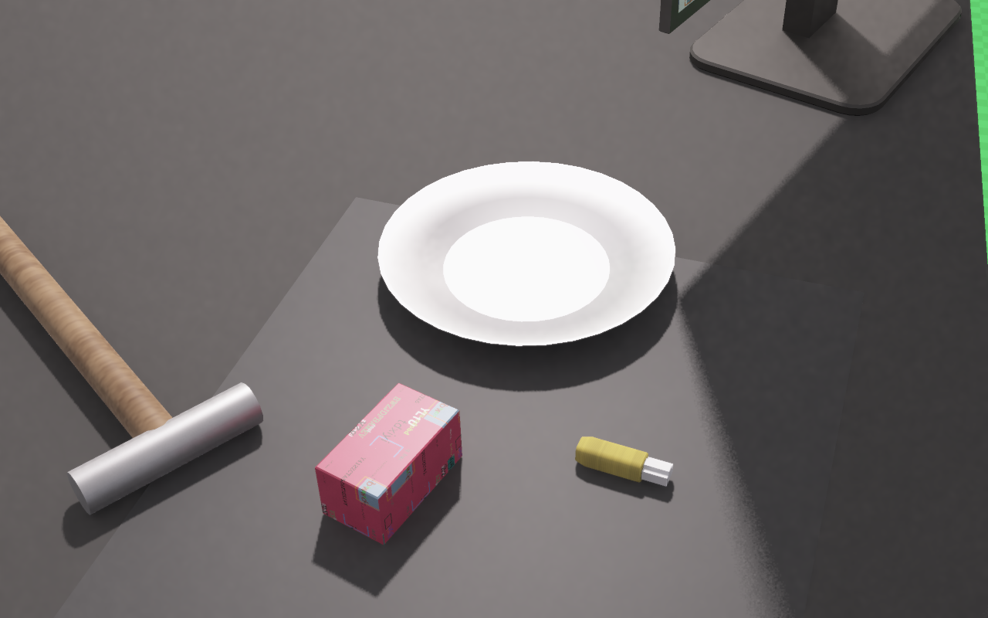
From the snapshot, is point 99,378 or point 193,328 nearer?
point 99,378

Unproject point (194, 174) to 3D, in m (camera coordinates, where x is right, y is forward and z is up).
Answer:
(-0.227, 0.950, 0.102)

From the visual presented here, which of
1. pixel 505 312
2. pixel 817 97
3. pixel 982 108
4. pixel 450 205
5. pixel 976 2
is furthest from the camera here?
pixel 976 2

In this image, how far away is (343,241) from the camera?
88.3cm

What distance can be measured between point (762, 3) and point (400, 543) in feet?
2.154

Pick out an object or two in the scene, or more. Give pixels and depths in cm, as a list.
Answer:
- plug (622, 461): 70.1 cm
- box (390, 463): 67.1 cm

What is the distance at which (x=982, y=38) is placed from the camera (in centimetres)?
230.6

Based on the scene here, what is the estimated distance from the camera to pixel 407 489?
678 millimetres

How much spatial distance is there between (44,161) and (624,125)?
1.484 ft

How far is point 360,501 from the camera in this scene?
26.14 inches

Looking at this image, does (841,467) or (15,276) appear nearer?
(841,467)

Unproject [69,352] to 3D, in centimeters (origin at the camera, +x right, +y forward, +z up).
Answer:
(-26.2, 77.4, -2.7)

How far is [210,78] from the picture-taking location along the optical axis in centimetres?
105.8

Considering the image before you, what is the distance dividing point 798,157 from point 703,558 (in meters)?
0.394

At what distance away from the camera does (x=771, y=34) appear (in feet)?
3.514

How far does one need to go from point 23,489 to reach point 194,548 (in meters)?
0.115

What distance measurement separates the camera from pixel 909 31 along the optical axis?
42.10 inches

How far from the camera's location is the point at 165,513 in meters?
0.699
